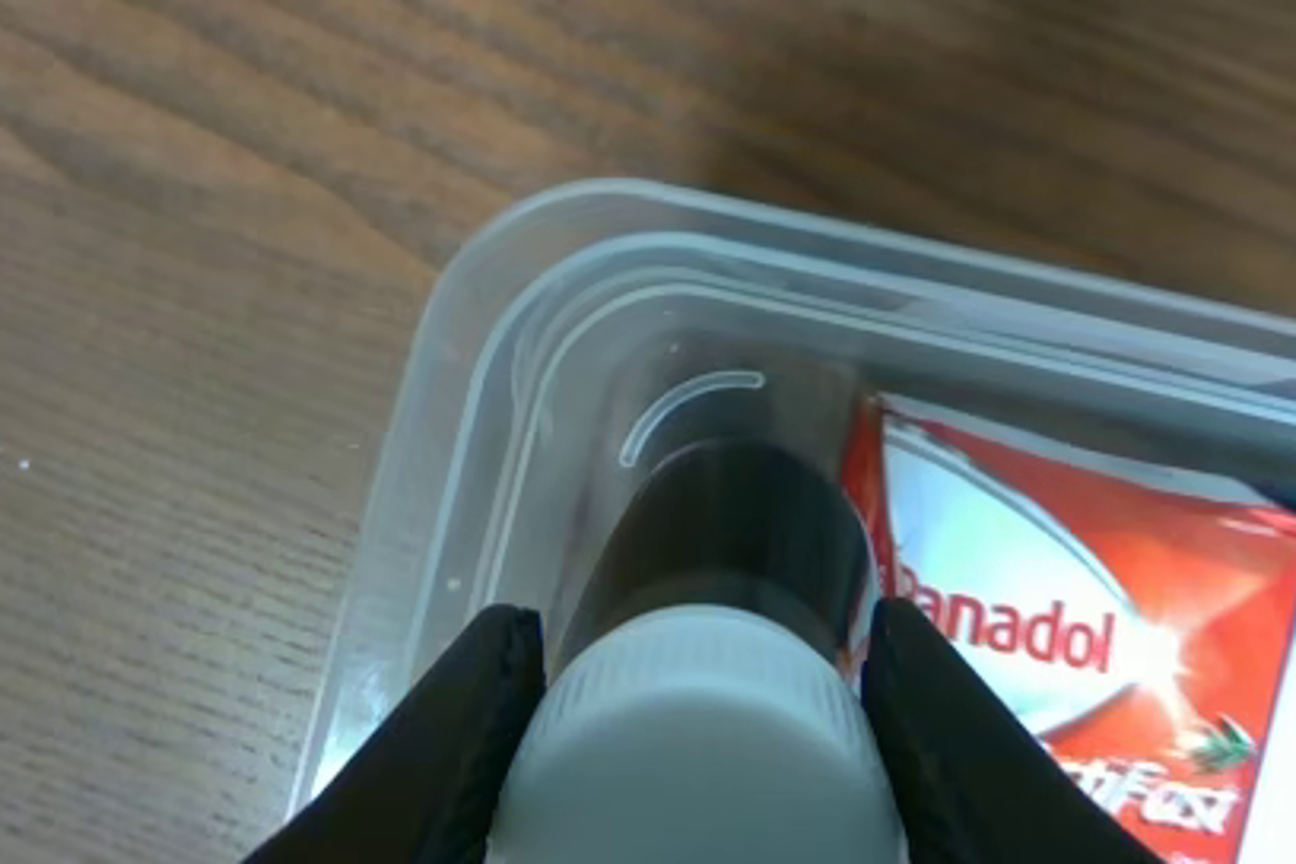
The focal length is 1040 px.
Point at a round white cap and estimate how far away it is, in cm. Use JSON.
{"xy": [697, 757], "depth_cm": 6.9}
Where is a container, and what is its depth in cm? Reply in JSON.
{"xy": [652, 319], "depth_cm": 19.1}
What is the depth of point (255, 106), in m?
0.20
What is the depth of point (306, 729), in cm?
19.6
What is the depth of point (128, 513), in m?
0.20
